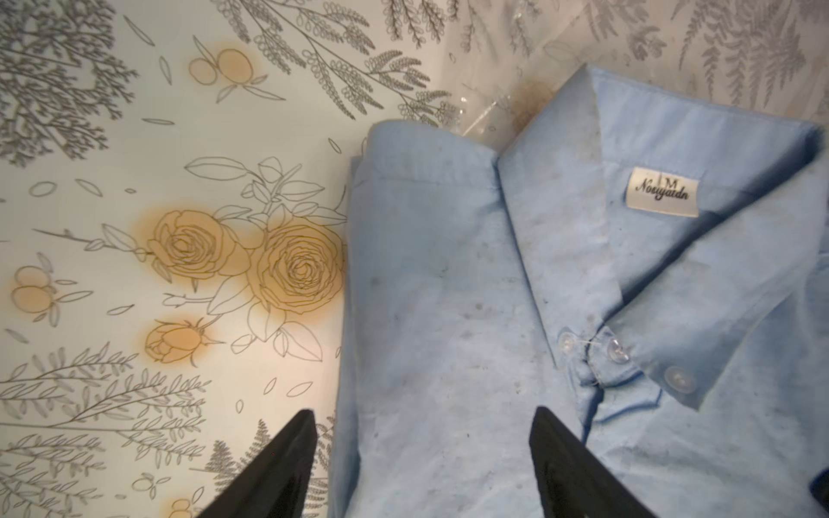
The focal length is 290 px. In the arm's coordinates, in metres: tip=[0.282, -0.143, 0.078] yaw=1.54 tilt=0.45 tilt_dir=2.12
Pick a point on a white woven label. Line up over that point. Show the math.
White woven label: pixel (663, 193)
Spot straight below the gripper: (372, 333)
Offset right in the image ~ 0.176 m
Offset up in the image ~ 0.066 m
Image right, in the arm's axes = (cos(yaw), sin(yaw)) = (cos(1.54), sin(1.54)) = (0.031, 1.000)
Image up, in the arm's axes = (-sin(yaw), cos(yaw)) = (-1.000, 0.031)
Move = offset right * image right + offset up * image up = 0.176 * (0.031, 1.000) + 0.066 * (-1.000, 0.031) = (-0.061, 0.178) m
Goal = tip + move = (0.282, -0.143) + (-0.061, 0.178) = (0.221, 0.035) m
Distance to move = sqrt((-0.061)**2 + 0.178**2) = 0.188 m
Lined up already (within 0.02 m)? 0.188 >= 0.02, so no
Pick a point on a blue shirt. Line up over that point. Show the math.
Blue shirt: pixel (528, 294)
Spot straight below the gripper: (372, 333)
Offset right in the image ~ 0.080 m
Offset up in the image ~ 0.017 m
Image right, in the arm's axes = (cos(yaw), sin(yaw)) = (cos(1.54), sin(1.54)) = (0.031, 1.000)
Image up, in the arm's axes = (-sin(yaw), cos(yaw)) = (-1.000, 0.031)
Move = offset right * image right + offset up * image up = 0.080 * (0.031, 1.000) + 0.017 * (-1.000, 0.031) = (-0.015, 0.081) m
Goal = tip + move = (0.282, -0.143) + (-0.015, 0.081) = (0.267, -0.062) m
Distance to move = sqrt((-0.015)**2 + 0.081**2) = 0.082 m
Lined up already (within 0.02 m)? 0.082 >= 0.02, so no
